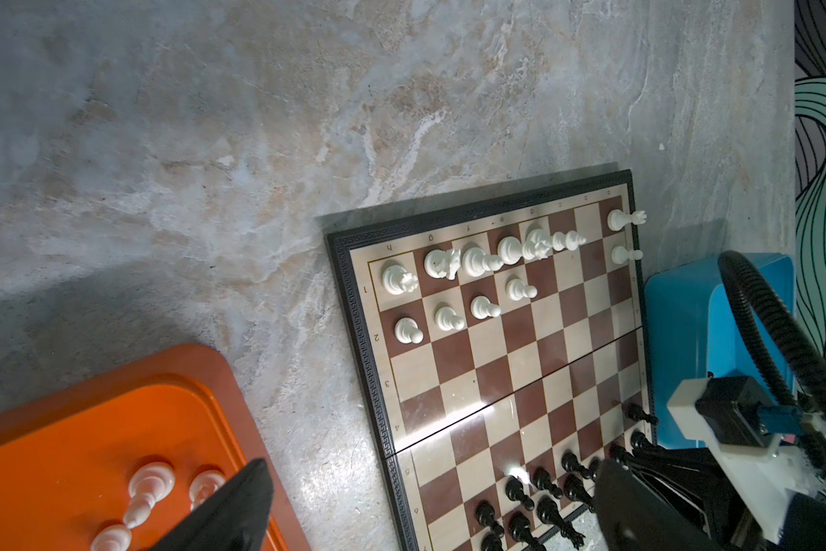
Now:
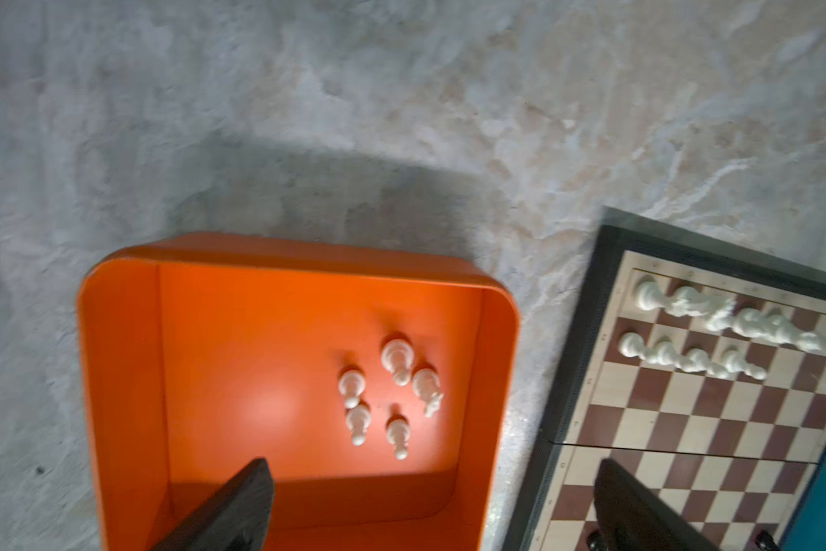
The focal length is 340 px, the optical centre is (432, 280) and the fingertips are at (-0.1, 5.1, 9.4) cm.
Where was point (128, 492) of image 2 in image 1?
out of view
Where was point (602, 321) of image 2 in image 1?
[366, 324]
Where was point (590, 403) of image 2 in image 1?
[401, 402]
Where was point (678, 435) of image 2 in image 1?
[507, 377]
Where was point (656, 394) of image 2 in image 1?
[463, 356]
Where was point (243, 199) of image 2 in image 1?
out of view
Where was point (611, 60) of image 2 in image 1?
[238, 82]
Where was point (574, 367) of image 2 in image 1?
[366, 380]
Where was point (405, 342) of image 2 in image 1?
[155, 464]
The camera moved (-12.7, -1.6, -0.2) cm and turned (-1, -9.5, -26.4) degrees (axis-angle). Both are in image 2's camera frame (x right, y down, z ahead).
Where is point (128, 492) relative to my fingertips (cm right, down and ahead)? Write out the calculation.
Same point in image 1: out of view, so can't triangulate
Depth ≈ 16.3 cm
Right of the camera ≈ -14.7 cm
Down from the camera ≈ 9.5 cm
From the fingertips = (right, down, depth) - fingertips = (-14.7, 9.5, 16.3) - (-0.1, 5.1, 9.4) = (-14.6, 4.4, 6.9) cm
Would closing now pinch that exact spot? no
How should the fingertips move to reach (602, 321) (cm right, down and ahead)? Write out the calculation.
Same point in image 1: (366, 324)
Lens distortion: small
Without the rotation = (366, 324) rotated by (1, 9.5, 26.4) degrees = (410, 297)
Shift in x = 410 - 602 = -192 px
Pixels from centre = 410 - 432 = -22 px
Depth = (focal length · move right - pixels from centre · move ahead) / shift = (340 · (-12.7) - (-22) · (-0.2)) / (-192) = (-4318 - 4.4) / (-192) = -4322.4 / (-192) = 22.5 cm
Right of the camera ≈ 11.3 cm
Down from the camera ≈ 2.5 cm
From the fingertips = (right, down, depth) - fingertips = (11.3, 2.5, 22.5) - (-0.1, 5.1, 9.4) = (11.4, -2.6, 13.1) cm
Would closing now pinch that exact spot? no
